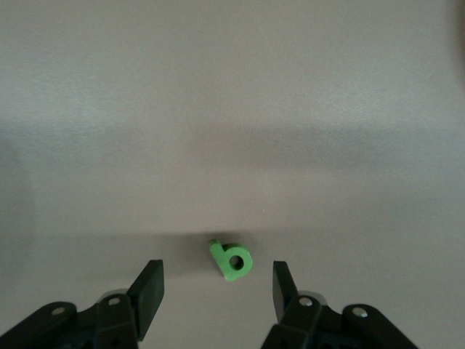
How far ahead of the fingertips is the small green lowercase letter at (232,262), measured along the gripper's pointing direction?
0.045 m
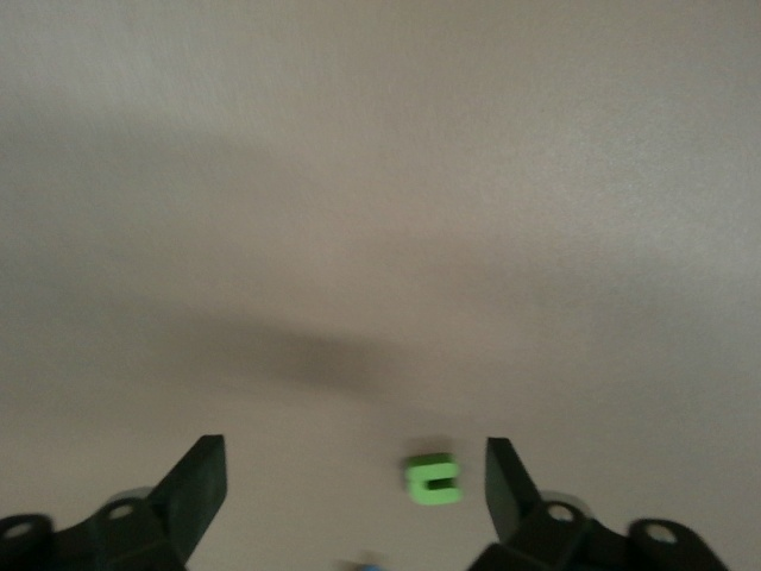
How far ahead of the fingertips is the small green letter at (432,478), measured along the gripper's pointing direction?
0.056 m
